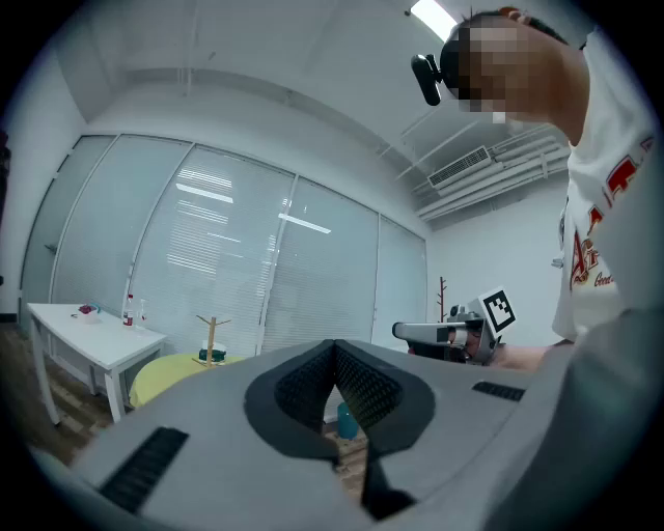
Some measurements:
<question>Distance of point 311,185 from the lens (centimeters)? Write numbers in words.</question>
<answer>One hundred fifty-two centimetres</answer>
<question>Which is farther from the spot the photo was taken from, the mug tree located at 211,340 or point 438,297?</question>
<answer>Point 438,297</answer>
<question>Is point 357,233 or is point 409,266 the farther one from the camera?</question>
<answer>Point 409,266</answer>
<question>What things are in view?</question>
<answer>In view are a white table with a bottle on it, a yellow-covered surface with a wooden rack, a red rack, a teal container, and a person holding a device with a black-and-white marker.</answer>
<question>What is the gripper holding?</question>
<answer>Nothing.</answer>
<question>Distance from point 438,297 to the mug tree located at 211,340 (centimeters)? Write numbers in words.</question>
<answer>Two hundred sixty-nine centimetres</answer>
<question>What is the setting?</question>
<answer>It is an indoor room with white walls, glass partitions with blinds, and a wood-look floor.</answer>
